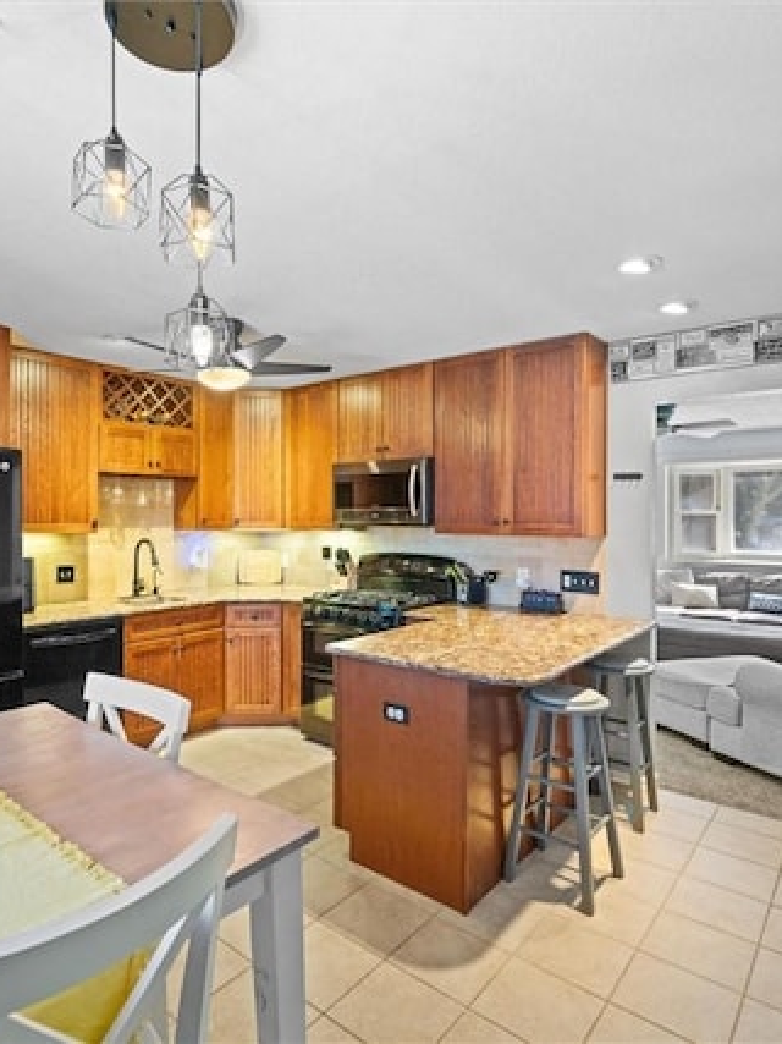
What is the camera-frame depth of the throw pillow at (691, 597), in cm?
498.8
